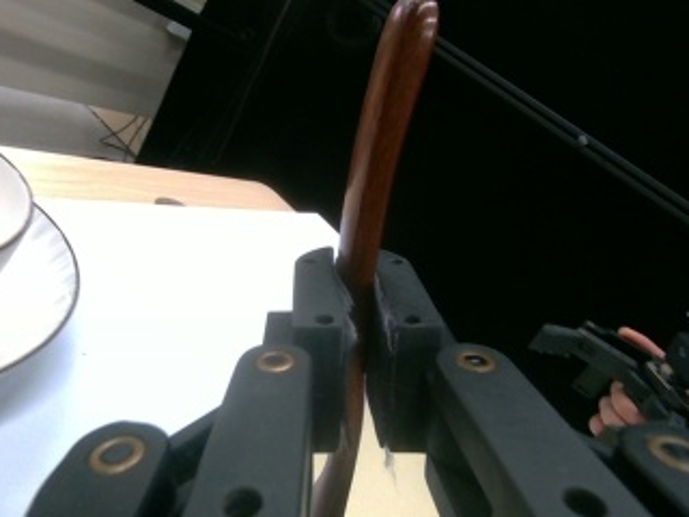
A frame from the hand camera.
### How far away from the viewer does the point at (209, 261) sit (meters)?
I'd estimate 0.402 m.

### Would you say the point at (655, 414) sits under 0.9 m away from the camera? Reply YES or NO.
YES.

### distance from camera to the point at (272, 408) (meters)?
Roughly 0.059 m.

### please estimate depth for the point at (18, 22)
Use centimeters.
Depth: 124.0 cm.

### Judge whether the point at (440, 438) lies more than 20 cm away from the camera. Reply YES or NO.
NO.

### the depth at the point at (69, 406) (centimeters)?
It's about 21.8 cm away.

